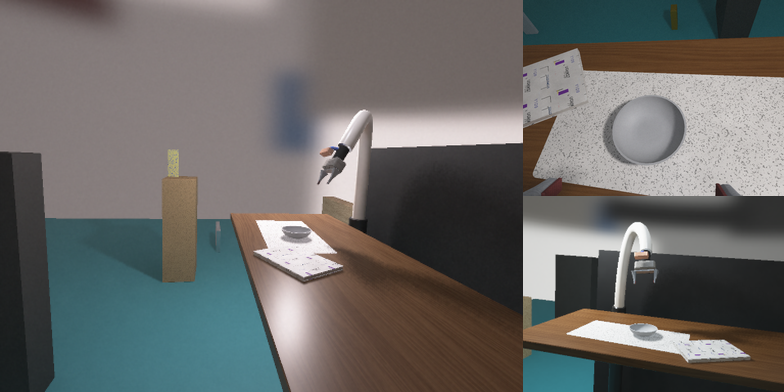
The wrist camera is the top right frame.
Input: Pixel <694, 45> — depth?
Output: 43.6 cm.
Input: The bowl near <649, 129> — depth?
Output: 34.4 cm.
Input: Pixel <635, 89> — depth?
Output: 39.7 cm.
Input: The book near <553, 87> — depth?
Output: 41.4 cm.
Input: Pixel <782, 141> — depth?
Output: 30.8 cm.
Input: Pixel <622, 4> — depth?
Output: 216.1 cm.
